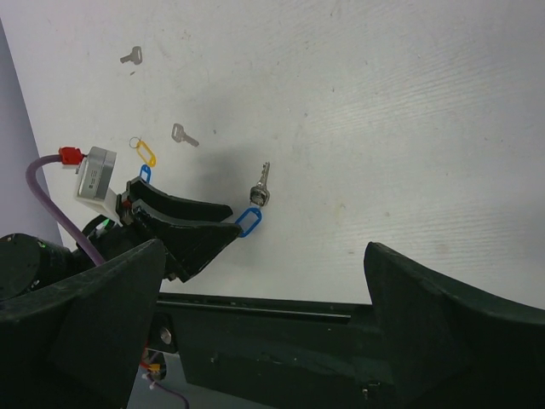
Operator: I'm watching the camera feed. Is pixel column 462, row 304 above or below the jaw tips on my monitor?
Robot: below
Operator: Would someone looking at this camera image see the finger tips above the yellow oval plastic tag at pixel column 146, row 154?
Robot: no
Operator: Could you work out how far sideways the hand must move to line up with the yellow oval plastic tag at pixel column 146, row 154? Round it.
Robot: left: 0.19 meters
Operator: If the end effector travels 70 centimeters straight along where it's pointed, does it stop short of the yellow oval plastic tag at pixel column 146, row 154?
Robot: no
